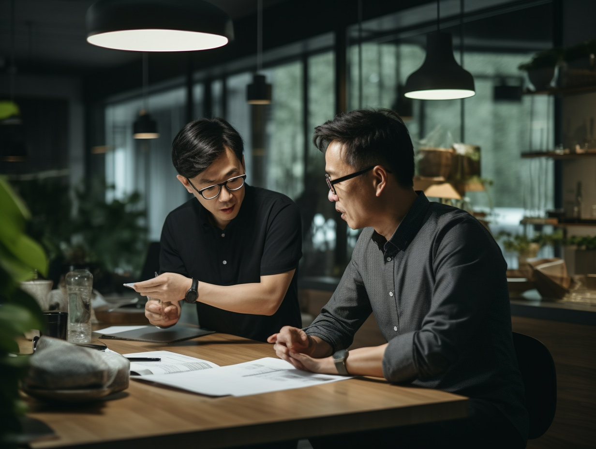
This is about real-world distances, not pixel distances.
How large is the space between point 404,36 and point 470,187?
4.63ft

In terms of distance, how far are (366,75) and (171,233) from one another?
3.14 meters

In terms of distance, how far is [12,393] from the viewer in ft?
3.24

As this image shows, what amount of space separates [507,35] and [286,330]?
3.22m

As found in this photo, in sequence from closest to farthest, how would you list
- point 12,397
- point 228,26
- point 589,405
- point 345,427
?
point 12,397 → point 345,427 → point 228,26 → point 589,405

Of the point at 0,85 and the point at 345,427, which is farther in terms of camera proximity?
the point at 0,85

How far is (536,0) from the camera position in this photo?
413cm

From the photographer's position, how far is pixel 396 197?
1.90 metres

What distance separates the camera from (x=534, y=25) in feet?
13.5

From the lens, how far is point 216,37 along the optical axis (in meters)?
2.12

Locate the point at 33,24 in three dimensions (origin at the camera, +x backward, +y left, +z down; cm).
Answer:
(-743, 295, -223)

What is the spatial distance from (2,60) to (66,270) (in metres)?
5.83

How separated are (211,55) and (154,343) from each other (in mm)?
5679

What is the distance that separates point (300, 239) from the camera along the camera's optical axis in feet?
8.06

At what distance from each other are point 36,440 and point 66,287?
4.98 feet

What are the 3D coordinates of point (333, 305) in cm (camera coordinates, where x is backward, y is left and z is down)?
(-204, -11, 25)

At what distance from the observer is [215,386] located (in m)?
1.49

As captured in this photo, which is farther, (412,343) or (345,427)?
(412,343)

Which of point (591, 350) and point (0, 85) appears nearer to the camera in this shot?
point (591, 350)

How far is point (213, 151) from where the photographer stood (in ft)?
7.82

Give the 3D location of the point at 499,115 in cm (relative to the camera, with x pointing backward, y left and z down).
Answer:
(-435, -132, -71)

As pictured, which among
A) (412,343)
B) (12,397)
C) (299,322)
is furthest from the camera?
(299,322)

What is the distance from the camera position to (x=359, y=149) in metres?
1.86
